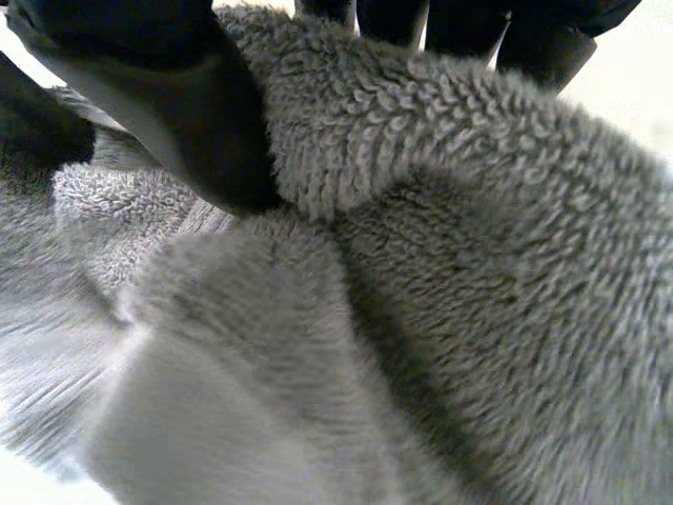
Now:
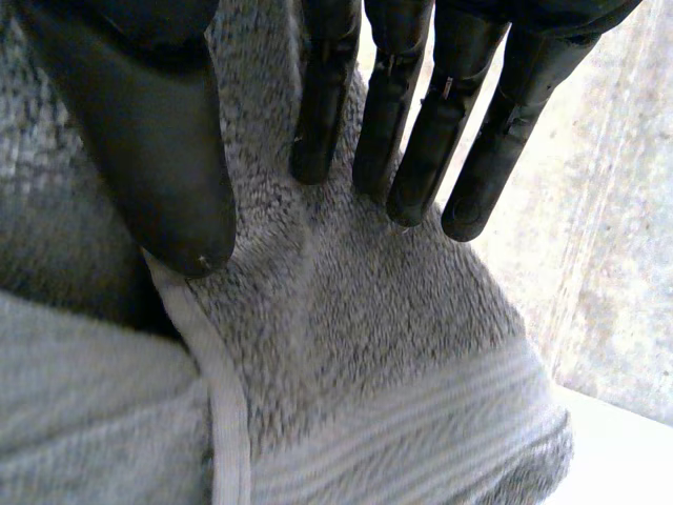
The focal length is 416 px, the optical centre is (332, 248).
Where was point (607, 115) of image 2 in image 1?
out of view
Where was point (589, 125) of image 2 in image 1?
out of view
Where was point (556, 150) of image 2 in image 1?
out of view
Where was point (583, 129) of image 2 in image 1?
out of view
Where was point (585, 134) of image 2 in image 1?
out of view
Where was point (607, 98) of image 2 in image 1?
out of view
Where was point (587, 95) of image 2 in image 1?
out of view
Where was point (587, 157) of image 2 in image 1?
out of view
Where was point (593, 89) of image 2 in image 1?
out of view
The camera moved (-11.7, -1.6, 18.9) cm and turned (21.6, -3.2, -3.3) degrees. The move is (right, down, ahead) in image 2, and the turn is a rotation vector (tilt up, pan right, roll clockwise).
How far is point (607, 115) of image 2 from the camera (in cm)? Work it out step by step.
Match in image 1: out of view, so can't triangulate
Depth ≈ 50.5 cm
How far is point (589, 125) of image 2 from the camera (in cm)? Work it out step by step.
Match in image 1: out of view, so can't triangulate
Depth ≈ 51.5 cm
